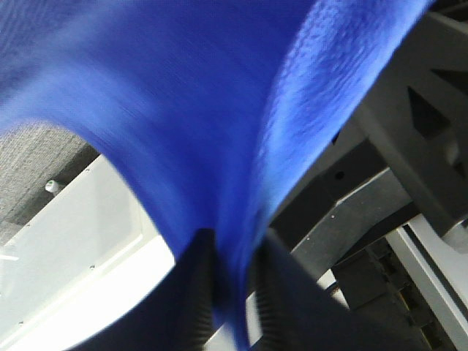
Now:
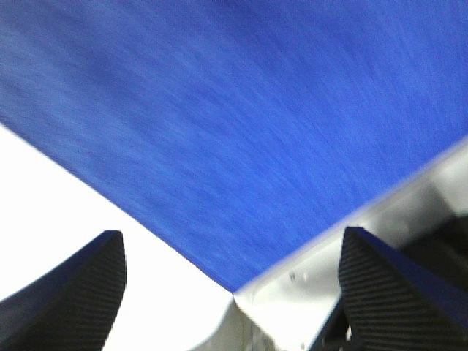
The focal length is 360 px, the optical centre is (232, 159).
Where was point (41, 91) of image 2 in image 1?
out of view
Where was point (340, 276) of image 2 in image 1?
on the gripper
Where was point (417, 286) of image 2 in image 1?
on the gripper
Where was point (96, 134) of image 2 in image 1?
out of view
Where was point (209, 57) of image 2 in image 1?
out of view
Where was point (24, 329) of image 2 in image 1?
on the gripper
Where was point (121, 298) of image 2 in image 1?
on the gripper
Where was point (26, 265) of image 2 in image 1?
out of view
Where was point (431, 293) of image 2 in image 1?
on the gripper
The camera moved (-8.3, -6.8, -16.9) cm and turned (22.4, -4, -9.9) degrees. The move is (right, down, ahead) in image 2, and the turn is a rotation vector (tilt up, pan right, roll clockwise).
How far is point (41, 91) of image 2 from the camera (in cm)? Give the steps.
Same point in image 1: out of view, so can't triangulate
Depth ≈ 18.5 cm
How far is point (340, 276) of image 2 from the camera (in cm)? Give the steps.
Same point in image 1: it moves with the camera, so can't triangulate
Depth ≈ 12.2 cm
